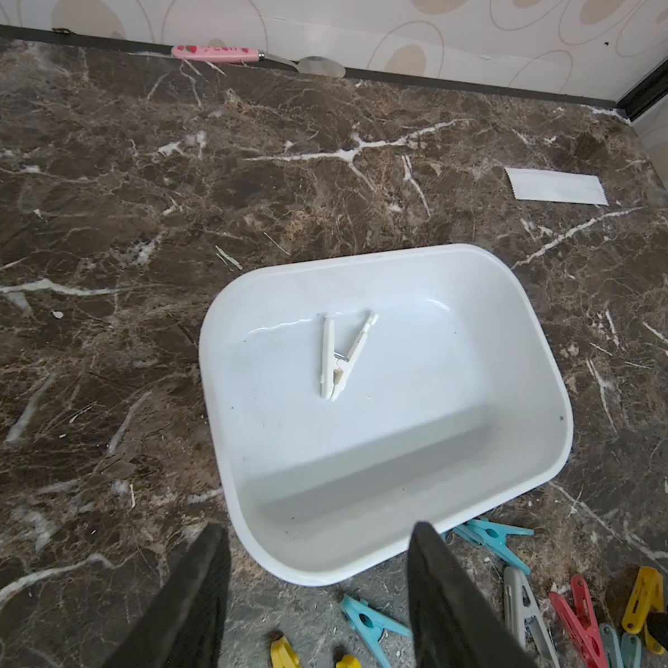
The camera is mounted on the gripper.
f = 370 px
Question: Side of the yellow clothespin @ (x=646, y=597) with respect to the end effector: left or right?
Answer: I'm going with right.

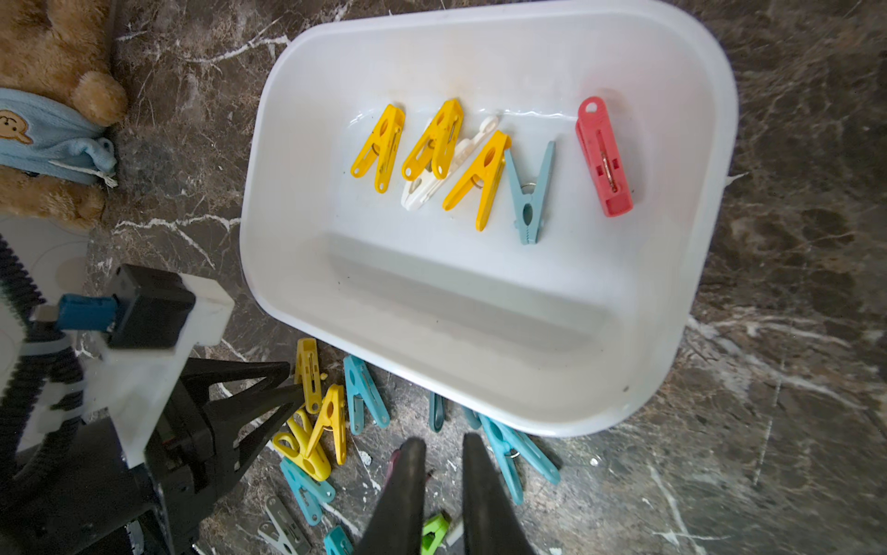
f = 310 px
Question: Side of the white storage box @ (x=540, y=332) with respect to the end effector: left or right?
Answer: I'm going with right.

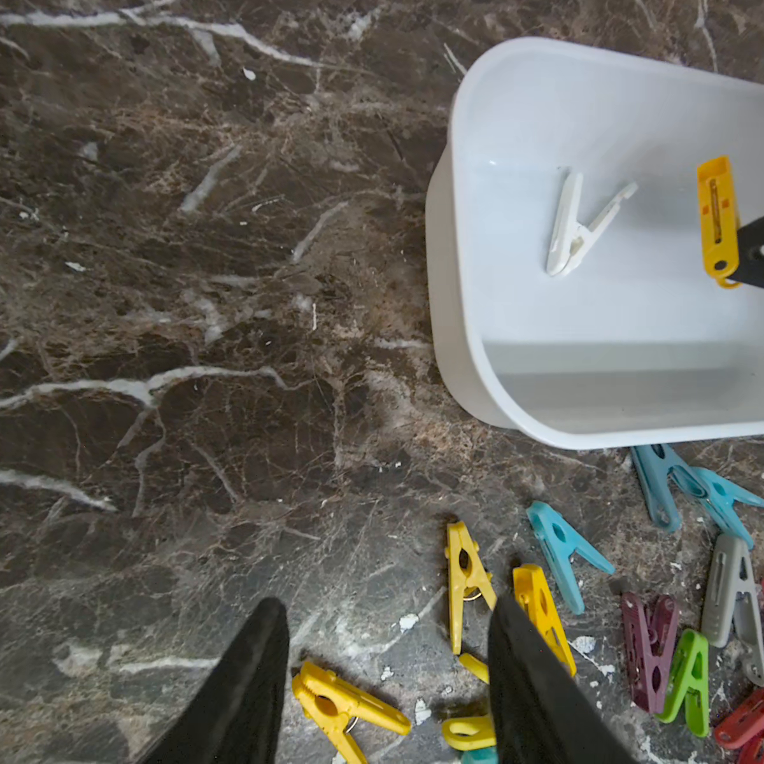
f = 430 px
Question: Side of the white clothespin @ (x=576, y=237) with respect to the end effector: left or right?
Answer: I'm going with right.

